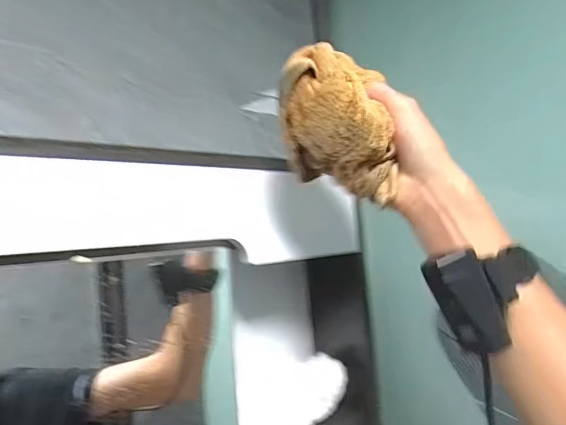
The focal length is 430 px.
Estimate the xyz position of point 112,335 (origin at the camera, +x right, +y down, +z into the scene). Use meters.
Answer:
(-0.662, 0.476, 1.653)

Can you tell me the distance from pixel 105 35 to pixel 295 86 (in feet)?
0.92

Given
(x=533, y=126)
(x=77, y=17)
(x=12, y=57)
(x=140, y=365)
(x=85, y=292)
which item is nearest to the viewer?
(x=12, y=57)

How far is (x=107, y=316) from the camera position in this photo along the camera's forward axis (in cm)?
164.1

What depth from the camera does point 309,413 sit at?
53.4cm

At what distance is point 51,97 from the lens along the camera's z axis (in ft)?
1.49

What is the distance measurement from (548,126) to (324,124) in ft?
3.68

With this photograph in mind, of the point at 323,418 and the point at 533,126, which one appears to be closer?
the point at 323,418

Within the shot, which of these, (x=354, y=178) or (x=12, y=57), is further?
(x=12, y=57)

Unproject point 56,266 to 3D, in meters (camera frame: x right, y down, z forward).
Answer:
(-0.810, 0.191, 1.523)

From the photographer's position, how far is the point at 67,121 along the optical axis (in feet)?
1.50

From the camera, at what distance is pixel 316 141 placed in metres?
0.37

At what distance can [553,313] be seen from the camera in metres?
0.29

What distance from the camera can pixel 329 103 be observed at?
358mm

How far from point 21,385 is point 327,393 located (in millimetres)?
464

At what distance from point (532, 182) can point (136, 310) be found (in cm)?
146.8

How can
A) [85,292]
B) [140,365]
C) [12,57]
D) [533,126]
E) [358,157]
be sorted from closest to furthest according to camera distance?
[358,157] → [12,57] → [140,365] → [533,126] → [85,292]

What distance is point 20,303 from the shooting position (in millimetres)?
1461

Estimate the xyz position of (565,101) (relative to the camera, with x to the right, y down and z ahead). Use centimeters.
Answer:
(76.9, -30.3, 115.9)

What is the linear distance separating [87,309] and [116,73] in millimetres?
1325

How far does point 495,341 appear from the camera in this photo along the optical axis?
277 mm

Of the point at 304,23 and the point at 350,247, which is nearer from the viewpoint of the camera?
the point at 350,247

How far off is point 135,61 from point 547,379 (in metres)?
0.53
